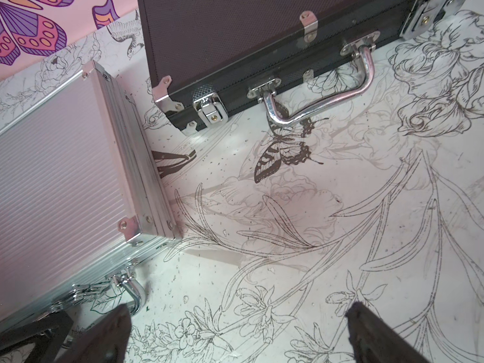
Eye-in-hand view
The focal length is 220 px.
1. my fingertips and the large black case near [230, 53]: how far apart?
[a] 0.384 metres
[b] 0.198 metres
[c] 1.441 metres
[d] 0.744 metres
[b] 0.198 metres
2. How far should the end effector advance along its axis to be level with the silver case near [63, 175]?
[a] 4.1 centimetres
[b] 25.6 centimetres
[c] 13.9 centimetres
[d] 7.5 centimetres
[c] 13.9 centimetres
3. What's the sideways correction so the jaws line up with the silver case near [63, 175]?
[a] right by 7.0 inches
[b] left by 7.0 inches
[b] left by 7.0 inches
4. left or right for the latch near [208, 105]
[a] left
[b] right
[a] left
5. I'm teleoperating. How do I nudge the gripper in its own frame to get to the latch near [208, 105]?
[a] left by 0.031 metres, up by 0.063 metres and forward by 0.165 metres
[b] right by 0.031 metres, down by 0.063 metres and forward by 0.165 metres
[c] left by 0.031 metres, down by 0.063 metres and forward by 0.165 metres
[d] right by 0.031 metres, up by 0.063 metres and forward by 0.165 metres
[a] left by 0.031 metres, up by 0.063 metres and forward by 0.165 metres
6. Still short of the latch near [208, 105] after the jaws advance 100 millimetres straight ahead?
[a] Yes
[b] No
[a] Yes
